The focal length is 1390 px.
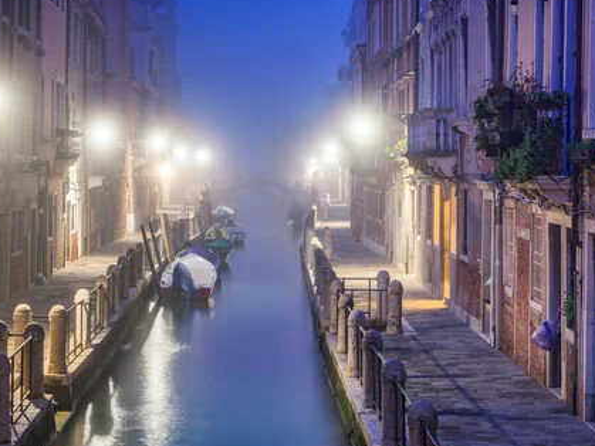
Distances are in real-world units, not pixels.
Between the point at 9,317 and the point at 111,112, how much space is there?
25.9 metres

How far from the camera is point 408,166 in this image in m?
34.3

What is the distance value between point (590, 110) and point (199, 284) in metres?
21.6

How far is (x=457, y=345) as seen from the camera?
69.3ft

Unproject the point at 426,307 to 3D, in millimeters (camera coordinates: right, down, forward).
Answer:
(2497, 1635, 27052)

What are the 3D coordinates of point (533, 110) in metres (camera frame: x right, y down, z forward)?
(2.72, -1.30, 16.17)

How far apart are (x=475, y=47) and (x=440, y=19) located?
488 cm

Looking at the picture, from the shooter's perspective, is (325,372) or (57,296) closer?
(325,372)

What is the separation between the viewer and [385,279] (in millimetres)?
24524

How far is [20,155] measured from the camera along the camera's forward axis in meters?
29.4

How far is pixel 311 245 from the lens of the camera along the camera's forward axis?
1695 inches

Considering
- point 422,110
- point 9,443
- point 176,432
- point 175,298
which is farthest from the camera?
point 175,298

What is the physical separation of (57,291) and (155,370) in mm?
6014

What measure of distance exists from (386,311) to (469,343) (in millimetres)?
2999

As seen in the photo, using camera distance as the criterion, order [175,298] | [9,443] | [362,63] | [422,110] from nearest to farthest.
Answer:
[9,443] → [422,110] → [175,298] → [362,63]

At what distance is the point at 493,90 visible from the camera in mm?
16487

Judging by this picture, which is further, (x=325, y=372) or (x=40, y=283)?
(x=40, y=283)

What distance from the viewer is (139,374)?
23907 mm

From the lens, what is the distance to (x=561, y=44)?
55.5 ft

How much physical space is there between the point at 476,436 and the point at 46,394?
6.40 m

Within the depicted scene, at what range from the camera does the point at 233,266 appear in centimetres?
4945

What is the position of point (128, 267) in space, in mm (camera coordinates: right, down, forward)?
(-3857, 1021, 31708)

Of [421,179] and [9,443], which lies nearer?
[9,443]
